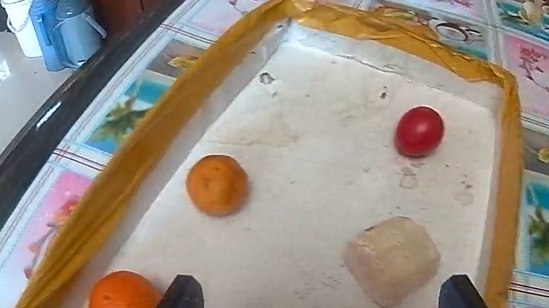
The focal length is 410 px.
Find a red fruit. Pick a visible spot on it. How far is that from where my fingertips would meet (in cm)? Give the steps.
Where the fingertips would meet: pixel (318, 280), depth ≈ 13.1 cm
Red fruit: pixel (419, 131), depth ≈ 24.2 cm
Ahead = object depth - fingertip depth = 24.2 - 13.1 = 11.1 cm
Right of the fingertips ≈ 6.1 cm
Down from the fingertips ≈ -6.0 cm
Distance = √(ahead² + right² + down²) = √(11.1² + 6.1² + (-6.0)²) = 14.0 cm
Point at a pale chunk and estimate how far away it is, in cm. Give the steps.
Position in the image: (393, 257)
Opposite edges: (369, 228), (416, 289)
Span in pixels = √((416 - 369)² + (289 - 228)²) = 77 px
Real span ≈ 3.6 cm
Distance = focal length × real span / span in pixels = 410 × 3.6 / 77 = 19.2 cm
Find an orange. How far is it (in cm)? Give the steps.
Position in the image: (217, 185)
Opposite edges: (186, 185), (248, 185)
Span in pixels = 248 - 186 = 62 px
Real span ≈ 3.2 cm
Distance = focal length × real span / span in pixels = 410 × 3.2 / 62 = 21.2 cm
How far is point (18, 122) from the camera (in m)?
1.250
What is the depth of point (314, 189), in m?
0.236
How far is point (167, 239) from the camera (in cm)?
20.4
